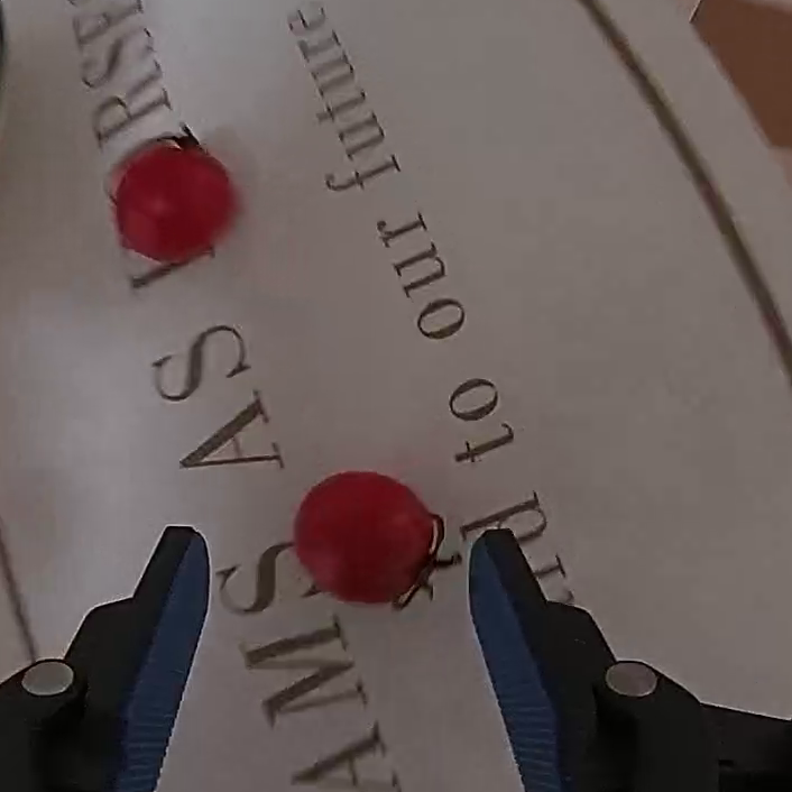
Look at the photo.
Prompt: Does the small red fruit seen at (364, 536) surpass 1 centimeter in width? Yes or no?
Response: Yes

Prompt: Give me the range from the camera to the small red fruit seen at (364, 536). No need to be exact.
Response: 14 centimeters

